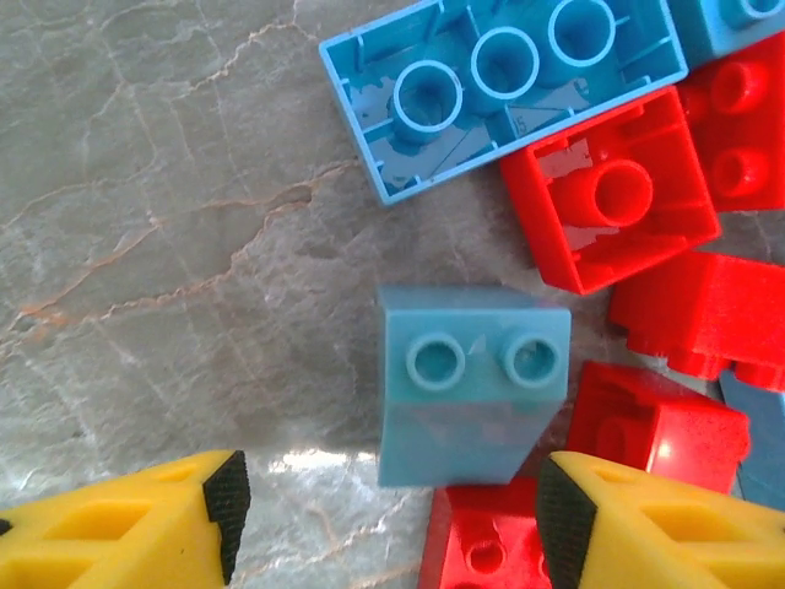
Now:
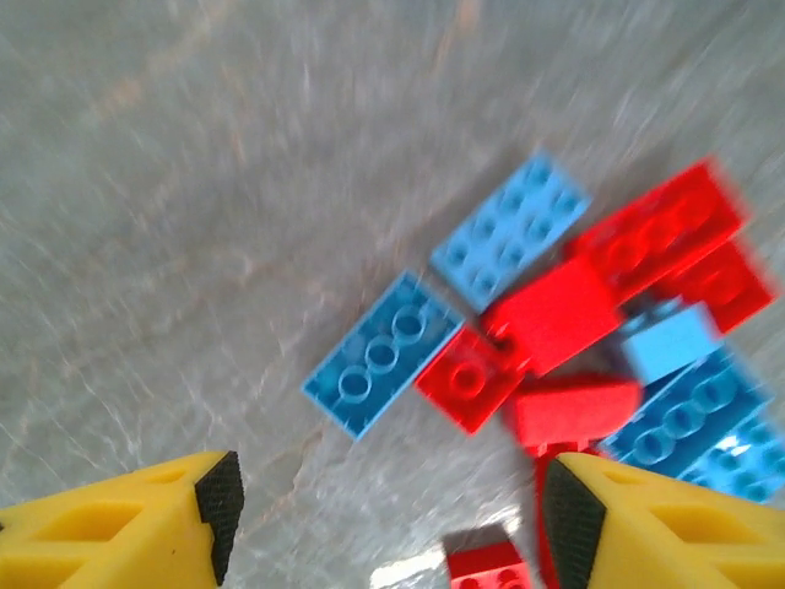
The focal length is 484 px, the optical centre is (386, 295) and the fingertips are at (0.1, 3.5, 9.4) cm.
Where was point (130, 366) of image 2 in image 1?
out of view
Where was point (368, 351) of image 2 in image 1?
[484, 37]
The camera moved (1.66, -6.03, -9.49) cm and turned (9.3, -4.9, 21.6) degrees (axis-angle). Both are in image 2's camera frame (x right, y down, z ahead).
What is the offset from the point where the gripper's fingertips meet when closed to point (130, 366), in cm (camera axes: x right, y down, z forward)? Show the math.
Same point in image 1: out of view, so can't triangulate
Estimated depth ≈ 21.6 cm
Right of the camera = (x − centre x) × depth / focal length = (130 − 386) × 21.6 / 484 = -11.4 cm
Down from the camera = (y − centre y) × depth / focal length = (366 − 295) × 21.6 / 484 = 3.2 cm
Offset = (right, down, depth) − fingertips = (-11.4, 3.2, 21.6) − (0.1, 3.5, 9.4) = (-11.5, -0.3, 12.2) cm
Between the fingers? no
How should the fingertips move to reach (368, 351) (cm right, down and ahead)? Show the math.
Same point in image 1: (484, 37)
Lens distortion: small
Without the rotation = (484, 37) rotated by (-9.3, 4.9, -21.6) degrees = (436, 103)
Parallax in y = 103 − 351 = -248 px
Pixels from centre = 103 − 295 = -192 px
Depth = (focal length × move down − pixels from centre × move ahead) / parallax = (484 × (-6.03) − (-192) × (-9.49)) / (-248) = (-2918.52 − 1822.08) / (-248) = -4740.6 / (-248) = 19.1 cm
Right of the camera = (x − centre x) × depth / focal length = (368 − 386) × 19.1 / 484 = -0.7 cm
Down from the camera = (y − centre y) × depth / focal length = (351 − 295) × 19.1 / 484 = 2.2 cm
Offset = (right, down, depth) − fingertips = (-0.7, 2.2, 19.1) − (0.1, 3.5, 9.4) = (-0.8, -1.3, 9.7) cm
Between the fingers? no
